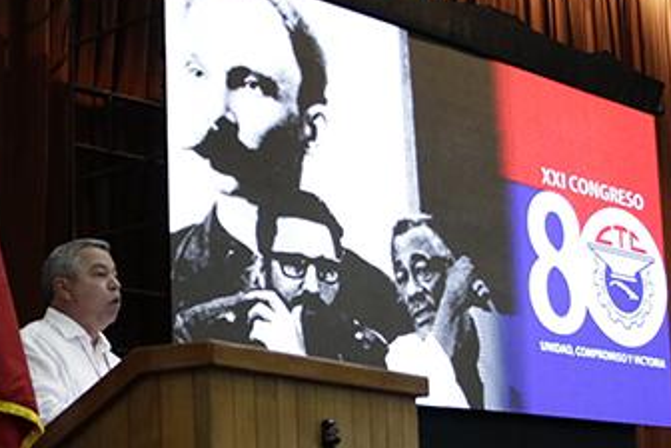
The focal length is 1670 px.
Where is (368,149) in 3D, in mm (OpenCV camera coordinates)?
(200, -454, 10215)

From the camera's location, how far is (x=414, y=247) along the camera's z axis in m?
10.4

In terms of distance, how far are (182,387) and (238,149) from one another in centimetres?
652

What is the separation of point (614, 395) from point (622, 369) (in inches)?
9.0

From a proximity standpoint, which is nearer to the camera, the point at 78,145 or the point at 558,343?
the point at 78,145

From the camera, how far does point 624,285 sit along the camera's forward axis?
478 inches

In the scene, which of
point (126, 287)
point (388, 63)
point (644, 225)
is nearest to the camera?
point (126, 287)

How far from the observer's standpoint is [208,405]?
261 cm

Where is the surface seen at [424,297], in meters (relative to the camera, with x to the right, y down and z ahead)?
(0.55, 0.46, 10.43)

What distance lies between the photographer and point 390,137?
1044 centimetres

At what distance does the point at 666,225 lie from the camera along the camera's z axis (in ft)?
46.3

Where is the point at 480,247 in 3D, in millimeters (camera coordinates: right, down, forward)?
(946, 151, 10958)

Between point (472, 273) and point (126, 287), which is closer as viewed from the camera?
point (126, 287)

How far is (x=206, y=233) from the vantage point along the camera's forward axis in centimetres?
880

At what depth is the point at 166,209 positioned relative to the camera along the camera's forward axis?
8.59m

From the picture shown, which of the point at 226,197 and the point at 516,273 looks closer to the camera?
the point at 226,197

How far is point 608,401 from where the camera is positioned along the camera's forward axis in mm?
11798

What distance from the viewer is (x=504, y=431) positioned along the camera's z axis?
11.7 m

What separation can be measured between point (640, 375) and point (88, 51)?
16.0 feet

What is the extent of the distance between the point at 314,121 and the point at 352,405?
6903 mm

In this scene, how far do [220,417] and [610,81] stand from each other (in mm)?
10266

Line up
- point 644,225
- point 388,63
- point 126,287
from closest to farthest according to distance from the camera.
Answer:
point 126,287 → point 388,63 → point 644,225

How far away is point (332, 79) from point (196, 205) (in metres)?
1.62
